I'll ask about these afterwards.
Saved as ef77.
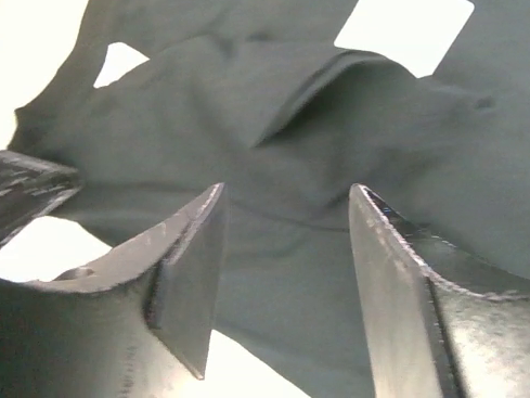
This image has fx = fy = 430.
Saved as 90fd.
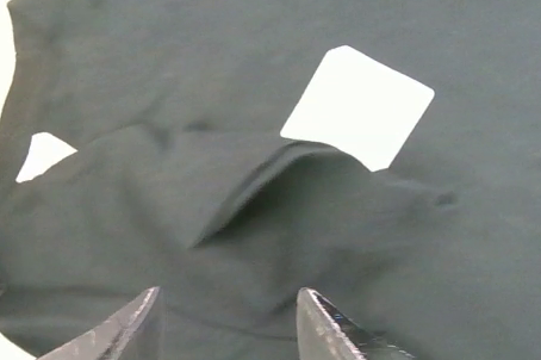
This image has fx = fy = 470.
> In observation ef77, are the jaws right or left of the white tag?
left
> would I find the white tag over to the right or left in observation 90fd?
right
